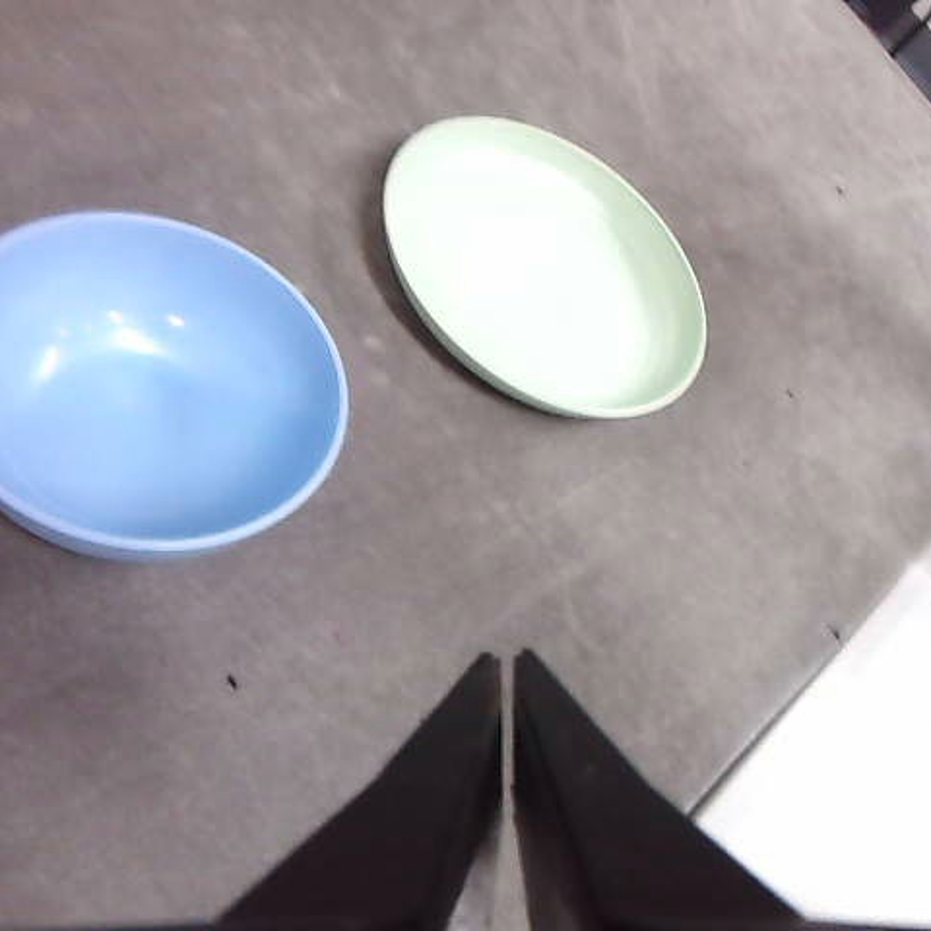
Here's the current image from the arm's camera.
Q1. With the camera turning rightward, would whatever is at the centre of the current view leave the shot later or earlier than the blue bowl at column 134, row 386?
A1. later

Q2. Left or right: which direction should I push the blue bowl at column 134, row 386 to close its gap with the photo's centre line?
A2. right

